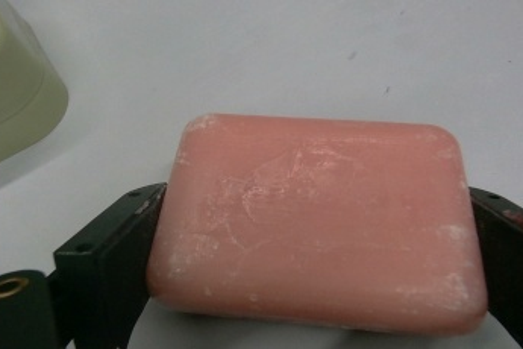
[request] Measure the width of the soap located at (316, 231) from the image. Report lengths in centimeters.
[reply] about 4.5 cm
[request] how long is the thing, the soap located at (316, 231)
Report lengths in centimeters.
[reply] about 6.8 cm
